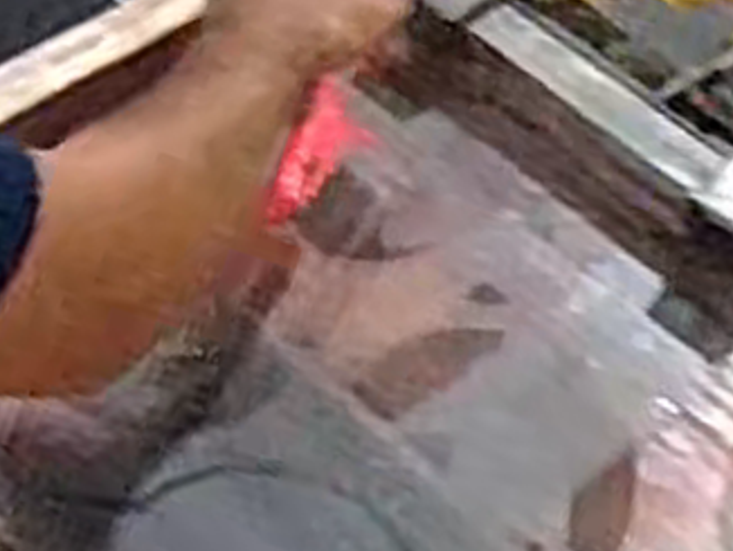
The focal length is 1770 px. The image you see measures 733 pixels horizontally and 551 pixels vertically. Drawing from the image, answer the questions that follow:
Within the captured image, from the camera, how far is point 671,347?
93.0cm

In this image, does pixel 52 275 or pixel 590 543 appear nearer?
pixel 52 275

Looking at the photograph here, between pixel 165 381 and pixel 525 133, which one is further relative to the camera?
pixel 525 133

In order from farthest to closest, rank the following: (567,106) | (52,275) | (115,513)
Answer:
1. (567,106)
2. (115,513)
3. (52,275)

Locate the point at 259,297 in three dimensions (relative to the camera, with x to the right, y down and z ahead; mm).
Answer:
(-57, 12, 947)

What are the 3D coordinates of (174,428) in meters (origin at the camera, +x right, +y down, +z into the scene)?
(-0.095, 0.076, 0.887)

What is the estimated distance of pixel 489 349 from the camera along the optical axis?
932 mm

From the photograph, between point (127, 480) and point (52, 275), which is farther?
point (127, 480)

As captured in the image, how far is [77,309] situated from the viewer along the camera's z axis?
1.933 ft

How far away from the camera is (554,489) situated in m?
0.88

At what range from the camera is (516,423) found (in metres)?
0.90

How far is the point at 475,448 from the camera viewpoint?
0.90 m

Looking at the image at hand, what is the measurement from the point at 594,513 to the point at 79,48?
1.300 feet

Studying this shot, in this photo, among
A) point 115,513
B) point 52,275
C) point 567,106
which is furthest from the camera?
point 567,106

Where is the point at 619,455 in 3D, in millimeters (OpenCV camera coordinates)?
(128, 91, 893)

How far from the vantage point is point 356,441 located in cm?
89.6

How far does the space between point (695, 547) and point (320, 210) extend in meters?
0.28

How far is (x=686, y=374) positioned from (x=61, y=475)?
32.4cm

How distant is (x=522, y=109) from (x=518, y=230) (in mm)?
86

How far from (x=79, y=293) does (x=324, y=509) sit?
1.020 ft

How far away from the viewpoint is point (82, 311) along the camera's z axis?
590mm

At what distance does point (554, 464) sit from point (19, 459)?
0.26 meters

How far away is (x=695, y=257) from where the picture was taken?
973 mm
